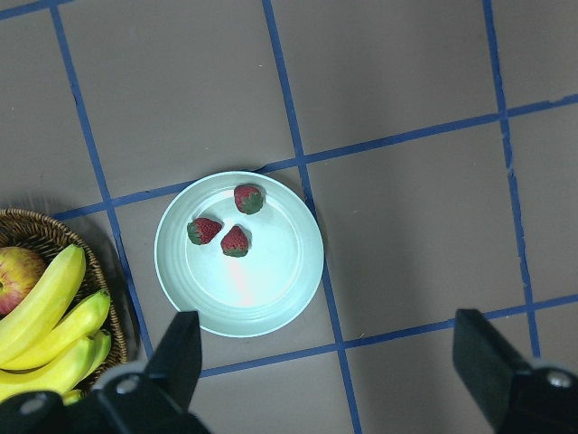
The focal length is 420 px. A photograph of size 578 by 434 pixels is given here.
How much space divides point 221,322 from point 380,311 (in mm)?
195

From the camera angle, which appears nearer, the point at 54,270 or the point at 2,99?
the point at 54,270

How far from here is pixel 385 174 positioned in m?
0.497

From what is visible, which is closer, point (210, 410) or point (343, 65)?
point (343, 65)

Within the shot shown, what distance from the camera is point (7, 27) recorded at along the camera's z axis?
481 mm

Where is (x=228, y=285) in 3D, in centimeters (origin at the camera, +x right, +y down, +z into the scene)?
(-8.2, 8.5, 51.4)

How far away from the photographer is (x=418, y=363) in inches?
20.85

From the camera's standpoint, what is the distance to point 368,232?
0.507 meters

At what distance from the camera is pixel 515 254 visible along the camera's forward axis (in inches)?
20.00

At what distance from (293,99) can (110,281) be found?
1.030ft

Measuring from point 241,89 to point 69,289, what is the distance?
0.291m

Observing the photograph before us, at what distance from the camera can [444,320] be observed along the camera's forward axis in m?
0.521

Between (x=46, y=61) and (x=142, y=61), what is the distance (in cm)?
11.2

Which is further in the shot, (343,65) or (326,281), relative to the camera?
(326,281)

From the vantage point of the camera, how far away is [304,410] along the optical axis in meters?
0.542

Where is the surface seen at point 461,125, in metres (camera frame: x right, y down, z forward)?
(0.190, -0.104, 0.487)

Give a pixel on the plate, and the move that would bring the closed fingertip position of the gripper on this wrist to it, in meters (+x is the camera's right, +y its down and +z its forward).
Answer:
[263,289], offset (-0.051, 0.051, 0.354)

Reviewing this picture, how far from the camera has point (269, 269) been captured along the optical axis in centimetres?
51.0
